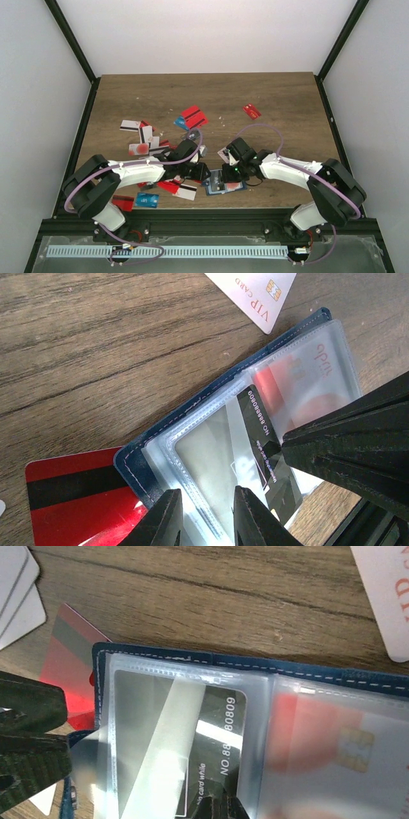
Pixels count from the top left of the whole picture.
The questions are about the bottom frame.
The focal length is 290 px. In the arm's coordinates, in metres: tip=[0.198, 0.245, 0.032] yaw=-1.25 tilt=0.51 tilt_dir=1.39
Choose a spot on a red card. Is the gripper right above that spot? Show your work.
Red card: at (67, 677)
Where the gripper would land: (225, 808)
Offset right in the image: about -0.093 m
Offset up in the image: about 0.039 m
Image right, in the arm's axes = (cos(yaw), sin(yaw)) = (cos(-1.25), sin(-1.25)) = (0.315, -0.949)
Image up, in the arm's axes = (-sin(yaw), cos(yaw)) = (0.949, 0.315)
Move = offset right * image right + offset up * image up = -0.093 * (0.315, -0.949) + 0.039 * (0.949, 0.315) = (0.008, 0.101) m
New position = tip + move = (0.198, 0.245) + (0.008, 0.101) = (0.206, 0.346) m
Distance to move = sqrt(0.008^2 + 0.101^2) = 0.101 m
Lined up (within 0.02 m)? 0.101 >= 0.02, so no
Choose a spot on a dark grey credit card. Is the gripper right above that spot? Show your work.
Dark grey credit card: at (218, 728)
Where the gripper would land: (225, 808)
Offset right in the image: about -0.003 m
Offset up in the image: about 0.028 m
Image right, in the arm's axes = (cos(yaw), sin(yaw)) = (cos(-1.25), sin(-1.25)) = (0.315, -0.949)
Image up, in the arm's axes = (-sin(yaw), cos(yaw)) = (0.949, 0.315)
Move = offset right * image right + offset up * image up = -0.003 * (0.315, -0.949) + 0.028 * (0.949, 0.315) = (0.026, 0.012) m
New position = tip + move = (0.198, 0.245) + (0.026, 0.012) = (0.224, 0.257) m
Distance to move = sqrt(0.026^2 + 0.012^2) = 0.029 m
Lined up (within 0.02 m)? 0.029 >= 0.02, so no
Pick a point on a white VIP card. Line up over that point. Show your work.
White VIP card: at (408, 593)
Where the gripper would land: (225, 808)
Offset right in the image: about 0.047 m
Offset up in the image: about 0.069 m
Image right, in the arm's axes = (cos(yaw), sin(yaw)) = (cos(-1.25), sin(-1.25)) = (0.315, -0.949)
Image up, in the arm's axes = (-sin(yaw), cos(yaw)) = (0.949, 0.315)
Move = offset right * image right + offset up * image up = 0.047 * (0.315, -0.949) + 0.069 * (0.949, 0.315) = (0.080, -0.023) m
New position = tip + move = (0.198, 0.245) + (0.080, -0.023) = (0.278, 0.222) m
Distance to move = sqrt(0.080^2 + (-0.023)^2) = 0.083 m
Lined up already (within 0.02 m)? 0.083 >= 0.02, so no
